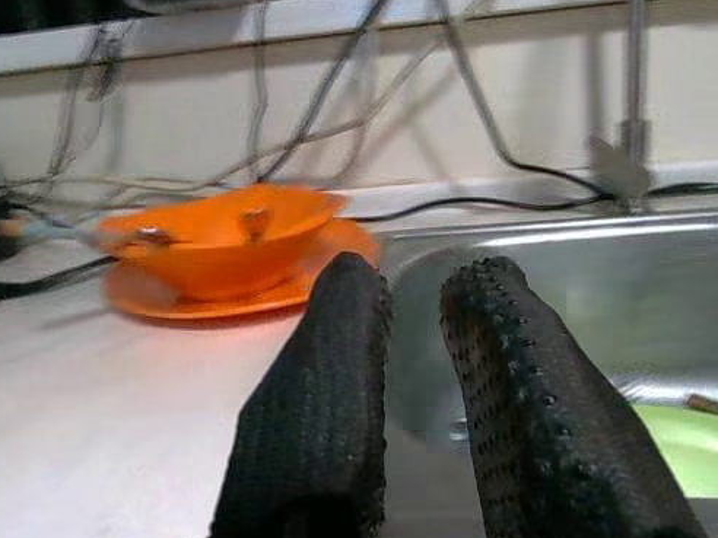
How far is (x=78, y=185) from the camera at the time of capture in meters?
0.686

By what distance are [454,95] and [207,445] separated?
1.501ft

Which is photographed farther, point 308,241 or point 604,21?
point 604,21

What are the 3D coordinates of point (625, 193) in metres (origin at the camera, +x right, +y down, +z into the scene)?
(0.247, -0.070, 0.529)

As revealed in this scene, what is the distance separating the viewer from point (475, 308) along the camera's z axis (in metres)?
0.086

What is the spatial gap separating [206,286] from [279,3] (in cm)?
31.4

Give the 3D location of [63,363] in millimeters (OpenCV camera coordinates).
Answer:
(-187, 60, 379)

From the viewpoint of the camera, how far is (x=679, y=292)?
531 mm

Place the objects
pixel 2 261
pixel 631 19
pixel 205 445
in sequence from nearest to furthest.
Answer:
pixel 205 445 < pixel 631 19 < pixel 2 261

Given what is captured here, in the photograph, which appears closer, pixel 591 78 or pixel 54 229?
pixel 591 78

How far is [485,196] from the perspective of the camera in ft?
2.038

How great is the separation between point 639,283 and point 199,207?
414mm

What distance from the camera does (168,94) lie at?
641 millimetres

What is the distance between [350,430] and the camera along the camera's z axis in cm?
6.2

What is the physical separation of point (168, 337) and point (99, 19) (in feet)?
1.494

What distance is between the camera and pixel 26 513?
243 mm

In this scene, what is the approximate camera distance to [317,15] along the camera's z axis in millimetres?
567

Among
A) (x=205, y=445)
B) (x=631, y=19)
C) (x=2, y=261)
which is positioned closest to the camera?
(x=205, y=445)

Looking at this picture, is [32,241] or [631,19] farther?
[32,241]

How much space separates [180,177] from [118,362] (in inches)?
13.47

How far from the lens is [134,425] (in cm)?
29.6

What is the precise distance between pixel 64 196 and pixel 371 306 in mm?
705

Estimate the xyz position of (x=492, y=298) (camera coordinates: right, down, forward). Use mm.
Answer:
(19, 4, 84)
